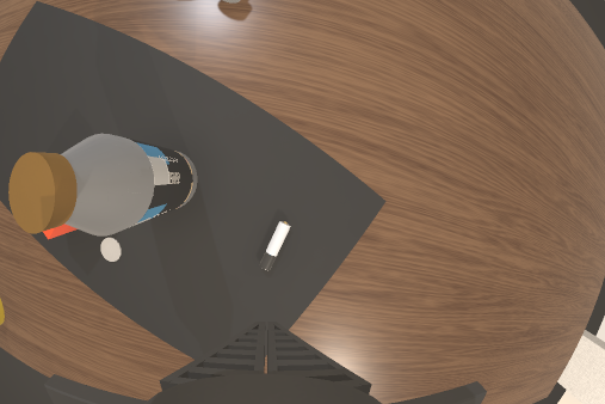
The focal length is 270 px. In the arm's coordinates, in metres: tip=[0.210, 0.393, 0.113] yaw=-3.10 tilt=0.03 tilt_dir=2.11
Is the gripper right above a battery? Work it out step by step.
Battery: pixel (275, 245)
Going straight down, the gripper lands at: (265, 243)
Offset right in the image ≈ 0.008 m
Offset up in the image ≈ 0.001 m
Image right, in the arm's axes = (cos(yaw), sin(yaw)) = (cos(-3.10), sin(-3.10)) = (-0.999, -0.042)
Image up, in the arm's axes = (-sin(yaw), cos(yaw)) = (0.042, -0.999)
Move = offset right × image right + offset up × image up = 0.008 × (-0.999, -0.042) + 0.001 × (0.042, -0.999) = (-0.008, -0.001) m
Target = tip + move = (0.210, 0.393) + (-0.008, -0.001) = (0.202, 0.392) m
Length of the move = √((-0.008)² + (-0.001)²) = 0.008 m
Lined up (within 0.02 m)? 0.008 < 0.02, so yes
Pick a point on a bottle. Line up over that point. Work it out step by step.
Bottle: pixel (99, 185)
Going straight down, the gripper lands at: (265, 243)
Offset right in the image ≈ -0.071 m
Offset up in the image ≈ 0.057 m
Image right, in the arm's axes = (cos(yaw), sin(yaw)) = (cos(-3.10), sin(-3.10)) = (-0.999, -0.042)
Image up, in the arm's axes = (-sin(yaw), cos(yaw)) = (0.042, -0.999)
Move = offset right × image right + offset up × image up = -0.071 × (-0.999, -0.042) + 0.057 × (0.042, -0.999) = (0.073, -0.054) m
Target = tip + move = (0.210, 0.393) + (0.073, -0.054) = (0.283, 0.339) m
Length of the move = √(0.073² + (-0.054)²) = 0.091 m
Lined up before the move (within 0.02 m)? 0.091 ≥ 0.02, so no
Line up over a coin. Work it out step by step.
Coin: pixel (110, 249)
Going straight down, the gripper lands at: (265, 243)
Offset right in the image ≈ -0.157 m
Offset up in the image ≈ -0.009 m
Image right, in the arm's axes = (cos(yaw), sin(yaw)) = (cos(-3.10), sin(-3.10)) = (-0.999, -0.042)
Image up, in the arm's axes = (-sin(yaw), cos(yaw)) = (0.042, -0.999)
Move = offset right × image right + offset up × image up = -0.157 × (-0.999, -0.042) + (-0.009) × (0.042, -0.999) = (0.156, 0.016) m
Target = tip + move = (0.210, 0.393) + (0.156, 0.016) = (0.366, 0.409) m
Length of the move = √(0.156² + 0.016²) = 0.157 m
Lined up before the move (within 0.02 m)? 0.157 ≥ 0.02, so no
